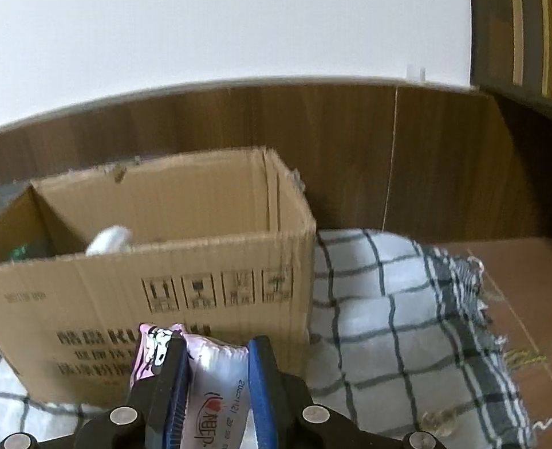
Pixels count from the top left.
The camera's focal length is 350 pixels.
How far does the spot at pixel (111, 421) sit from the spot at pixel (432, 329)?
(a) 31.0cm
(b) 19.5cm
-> (a) 31.0cm
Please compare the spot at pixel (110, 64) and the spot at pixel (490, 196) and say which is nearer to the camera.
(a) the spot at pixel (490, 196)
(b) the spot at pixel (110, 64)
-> (b) the spot at pixel (110, 64)
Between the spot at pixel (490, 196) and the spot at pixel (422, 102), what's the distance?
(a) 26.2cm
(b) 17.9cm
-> (b) 17.9cm
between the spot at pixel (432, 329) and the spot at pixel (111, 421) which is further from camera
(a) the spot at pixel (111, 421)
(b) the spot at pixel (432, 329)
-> (b) the spot at pixel (432, 329)
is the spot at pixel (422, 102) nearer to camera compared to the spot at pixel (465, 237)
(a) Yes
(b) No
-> (a) Yes
